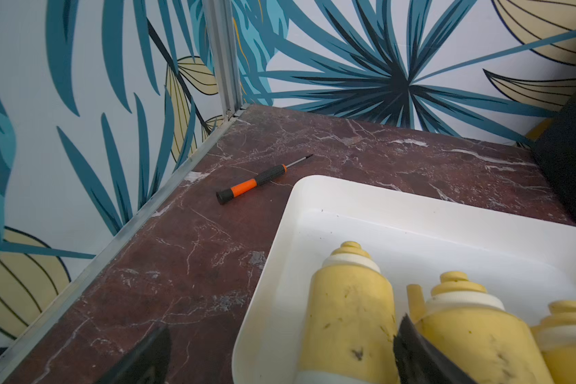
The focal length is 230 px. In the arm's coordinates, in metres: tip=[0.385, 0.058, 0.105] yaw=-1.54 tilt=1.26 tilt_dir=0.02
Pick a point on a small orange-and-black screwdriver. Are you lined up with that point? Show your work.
Small orange-and-black screwdriver: at (225, 195)
Where the gripper would land if it went straight down: (275, 380)
Offset right in the picture ≈ -0.062 m
Offset up in the picture ≈ 0.163 m
Picture right, in the arm's axes = (cos(yaw), sin(yaw)) = (cos(-1.54), sin(-1.54)) = (0.031, -1.000)
Picture up, in the arm's axes = (-sin(yaw), cos(yaw)) = (1.000, 0.031)
Move = offset right × picture right + offset up × picture up = -0.062 × (0.031, -1.000) + 0.163 × (1.000, 0.031) = (0.161, 0.067) m
Target = tip + move = (0.385, 0.058) + (0.161, 0.067) = (0.546, 0.125) m
Distance to move = √(0.161² + 0.067²) = 0.174 m
Lined up (within 0.02 m)? 0.174 ≥ 0.02, so no
